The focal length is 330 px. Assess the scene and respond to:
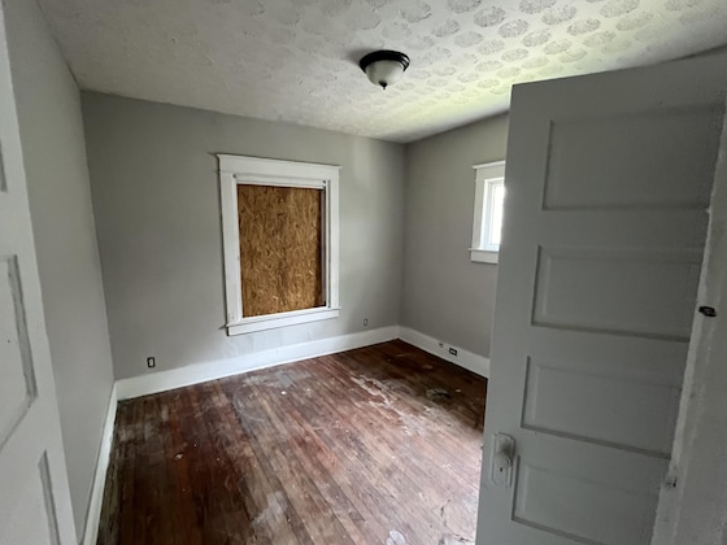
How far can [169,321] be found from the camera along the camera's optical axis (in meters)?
2.84

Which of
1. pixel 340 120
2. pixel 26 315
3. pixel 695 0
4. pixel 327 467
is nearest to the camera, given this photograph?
pixel 26 315

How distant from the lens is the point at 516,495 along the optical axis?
1.03 metres

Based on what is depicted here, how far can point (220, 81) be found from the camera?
7.23 feet

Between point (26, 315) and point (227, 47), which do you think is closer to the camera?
point (26, 315)

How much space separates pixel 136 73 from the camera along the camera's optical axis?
2.08m

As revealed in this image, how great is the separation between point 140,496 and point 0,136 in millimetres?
1995

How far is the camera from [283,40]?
68.3 inches

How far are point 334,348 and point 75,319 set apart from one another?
264cm

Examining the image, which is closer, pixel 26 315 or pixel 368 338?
pixel 26 315

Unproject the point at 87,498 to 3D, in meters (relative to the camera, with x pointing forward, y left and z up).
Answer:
(1.46, 1.31, -1.08)

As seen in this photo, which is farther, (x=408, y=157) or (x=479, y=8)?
(x=408, y=157)

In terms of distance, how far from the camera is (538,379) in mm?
976

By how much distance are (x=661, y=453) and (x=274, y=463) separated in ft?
6.39

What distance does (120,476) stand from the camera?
6.15 ft

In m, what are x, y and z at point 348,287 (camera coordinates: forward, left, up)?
(3.90, 0.19, -0.19)

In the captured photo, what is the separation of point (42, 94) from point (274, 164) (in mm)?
1911

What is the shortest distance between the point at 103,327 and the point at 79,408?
1.11m

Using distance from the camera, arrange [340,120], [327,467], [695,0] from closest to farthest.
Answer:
[695,0] → [327,467] → [340,120]

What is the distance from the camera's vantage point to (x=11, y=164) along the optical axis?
2.01ft

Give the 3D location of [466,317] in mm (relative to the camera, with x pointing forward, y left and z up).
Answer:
(3468, -1068, -477)

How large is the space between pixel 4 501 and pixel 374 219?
3.69 metres

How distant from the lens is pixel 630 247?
0.85m
